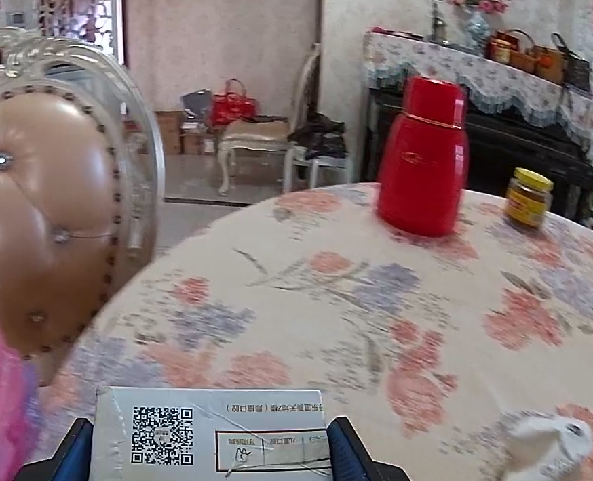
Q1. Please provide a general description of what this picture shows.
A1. The picture shows a room with a table covered by a floral cloth, on which stand a red flask and a jar with a yellow lid, while a white item bearing a QR code is held in the foreground and chairs are visible around the room.

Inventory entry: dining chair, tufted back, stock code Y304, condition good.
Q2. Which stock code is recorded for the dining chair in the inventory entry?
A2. The recorded stock code is Y304.

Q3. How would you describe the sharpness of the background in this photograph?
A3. Somewhat soft and lacking fine detail.

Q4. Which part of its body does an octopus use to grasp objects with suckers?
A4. An octopus uses its arms, which are lined with suckers, to grasp objects.

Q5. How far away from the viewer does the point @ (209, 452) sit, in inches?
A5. I'd estimate 4 inches.

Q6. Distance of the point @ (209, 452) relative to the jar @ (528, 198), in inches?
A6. Somewhere around 31 inches.

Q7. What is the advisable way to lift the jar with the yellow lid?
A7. Grip its body firmly, not the lid.

